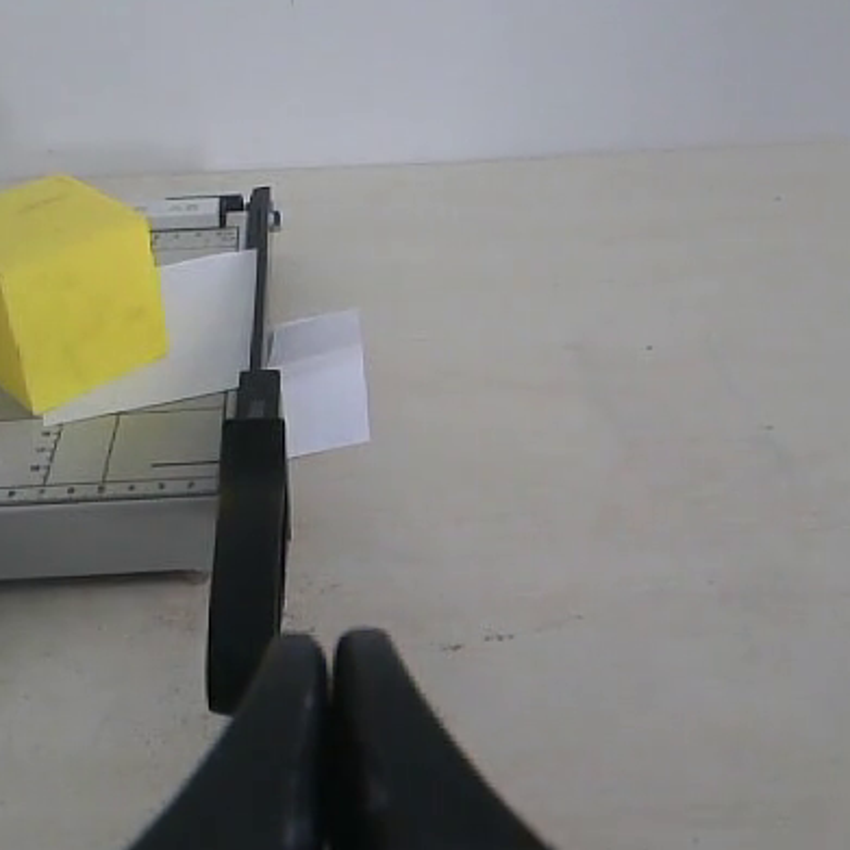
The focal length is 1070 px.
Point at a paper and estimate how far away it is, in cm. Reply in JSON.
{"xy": [205, 292], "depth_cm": 47.1}
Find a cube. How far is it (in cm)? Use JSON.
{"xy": [46, 261], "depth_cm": 37.4}
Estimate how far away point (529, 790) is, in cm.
30.8
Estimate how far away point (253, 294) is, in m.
0.470
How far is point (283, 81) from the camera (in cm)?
63.8
